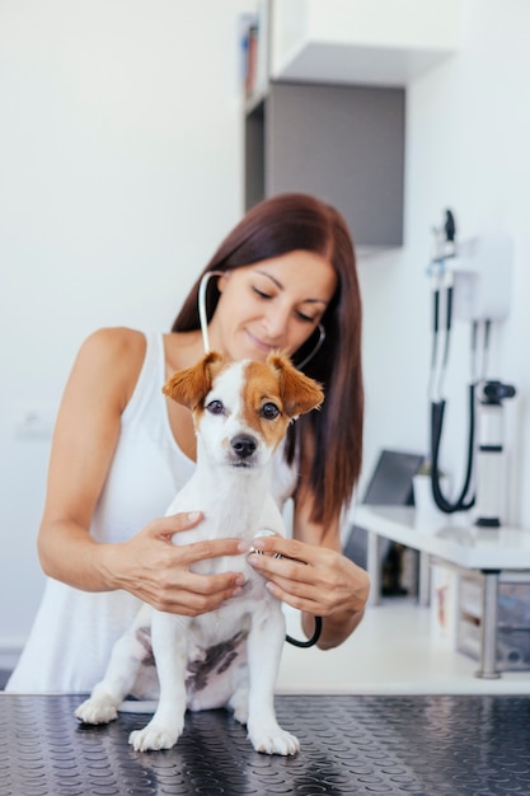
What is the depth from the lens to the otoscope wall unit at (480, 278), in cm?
217.2
